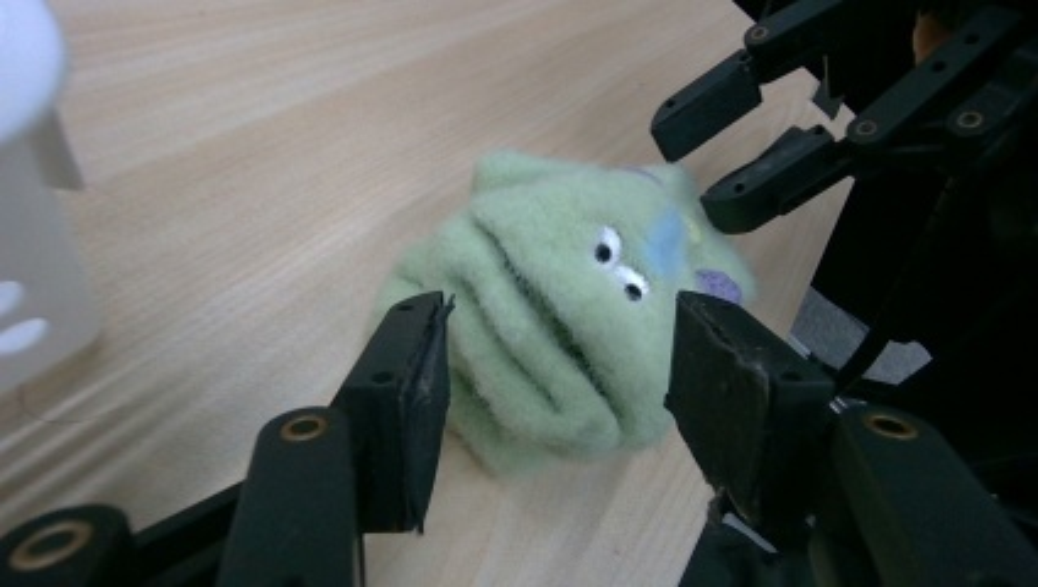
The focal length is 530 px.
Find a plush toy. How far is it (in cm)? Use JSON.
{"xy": [574, 245], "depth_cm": 12.7}
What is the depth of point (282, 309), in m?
0.143
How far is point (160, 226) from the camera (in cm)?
13.9
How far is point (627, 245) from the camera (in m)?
0.132
